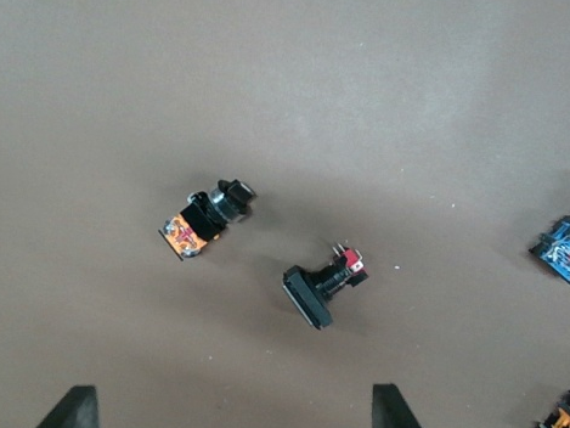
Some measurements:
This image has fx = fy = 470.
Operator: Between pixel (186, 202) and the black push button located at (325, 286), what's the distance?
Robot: 138 mm
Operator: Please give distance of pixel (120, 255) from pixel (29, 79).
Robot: 174 mm
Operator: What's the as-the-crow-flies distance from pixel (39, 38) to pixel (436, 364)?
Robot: 439 mm
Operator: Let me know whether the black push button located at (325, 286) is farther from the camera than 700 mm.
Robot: no
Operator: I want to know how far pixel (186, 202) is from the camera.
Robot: 403 mm
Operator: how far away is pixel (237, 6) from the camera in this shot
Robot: 378 mm
